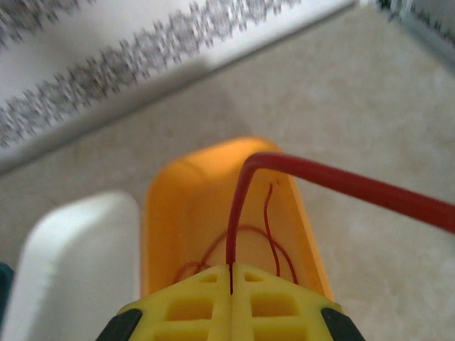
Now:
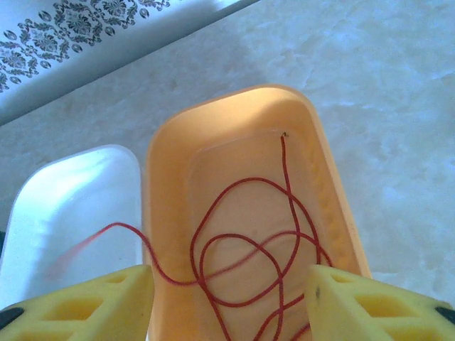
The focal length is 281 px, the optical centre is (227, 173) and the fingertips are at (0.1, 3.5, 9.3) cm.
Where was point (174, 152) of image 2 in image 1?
[170, 196]
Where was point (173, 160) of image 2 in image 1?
[170, 203]
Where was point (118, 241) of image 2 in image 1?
[118, 282]
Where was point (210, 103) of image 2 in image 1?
[200, 152]
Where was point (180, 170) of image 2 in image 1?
[176, 214]
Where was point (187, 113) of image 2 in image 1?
[181, 161]
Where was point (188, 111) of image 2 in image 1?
[182, 160]
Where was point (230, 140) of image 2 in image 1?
[220, 186]
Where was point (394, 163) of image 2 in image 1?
[360, 201]
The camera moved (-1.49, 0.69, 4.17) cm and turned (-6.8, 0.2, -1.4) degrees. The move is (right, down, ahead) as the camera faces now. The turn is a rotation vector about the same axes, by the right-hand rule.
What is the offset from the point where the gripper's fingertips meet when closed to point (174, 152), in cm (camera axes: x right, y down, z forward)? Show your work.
Match in image 1: (170, 196)
Lens distortion: small
With the camera's turn undone = (170, 196) rotated by (6.8, -0.2, 1.4) degrees = (169, 161)
Parallax in y = 161 - 152 = 9 px, too small to triangulate
Depth by eye ≈ 29.9 cm
Right of the camera = (x - centre x) × depth / focal length = (174 - 227) × 29.9 / 281 = -5.6 cm
Down from the camera = (y - centre y) × depth / focal length = (152 - 173) × 29.9 / 281 = -2.2 cm
Offset = (right, down, depth) - fingertips = (-5.6, -2.2, 29.9) - (0.1, 3.5, 9.3) = (-5.7, -5.7, 20.6) cm
If I closed now, would that point be between the fingertips? no
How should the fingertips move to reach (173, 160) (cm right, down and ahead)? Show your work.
Match in image 1: (170, 203)
Lens distortion: small
With the camera's turn undone = (170, 203) rotated by (6.8, -0.2, 1.4) degrees = (169, 168)
Parallax in y = 168 - 160 = 8 px, too small to triangulate
Depth by eye ≈ 30.1 cm
Right of the camera = (x - centre x) × depth / focal length = (173 - 227) × 30.1 / 281 = -5.8 cm
Down from the camera = (y - centre y) × depth / focal length = (160 - 173) × 30.1 / 281 = -1.4 cm
Offset = (right, down, depth) - fingertips = (-5.8, -1.4, 30.1) - (0.1, 3.5, 9.3) = (-5.9, -4.9, 20.8) cm
If I closed now, would that point be between the fingertips? no
